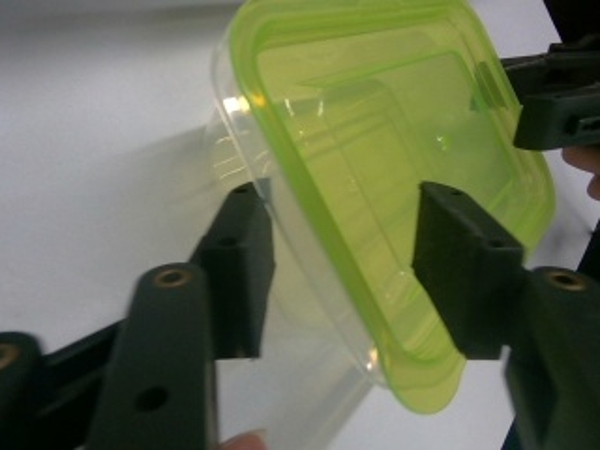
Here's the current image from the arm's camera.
How much farther from the viewer is the spot at (475, 389) than the spot at (160, 77) in cm? Format: JSON
Answer:
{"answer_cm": 6.1}
I'm wondering how far the spot at (156, 248) is from the spot at (285, 400). In cm, please. Format: JSON
Answer:
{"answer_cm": 6.3}
How far does the spot at (285, 400) lie from the point of view of this shot in cm? Format: JSON
Answer:
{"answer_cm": 13.0}
